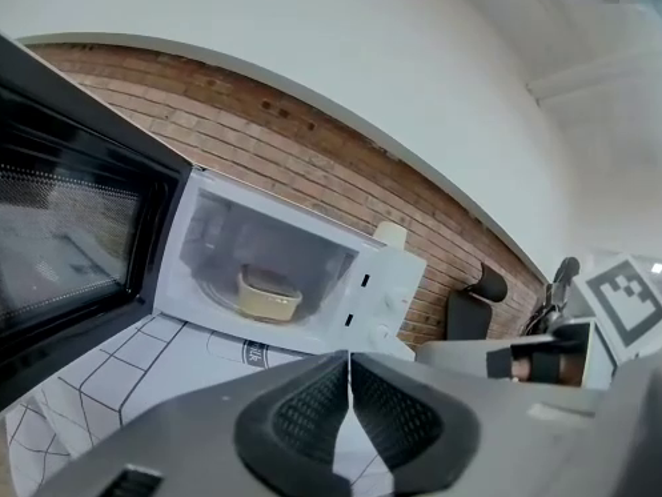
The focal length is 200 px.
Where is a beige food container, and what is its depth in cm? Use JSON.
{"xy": [271, 297], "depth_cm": 32.3}
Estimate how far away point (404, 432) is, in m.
0.06
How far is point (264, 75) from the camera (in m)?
0.53
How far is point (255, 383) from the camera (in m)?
0.07
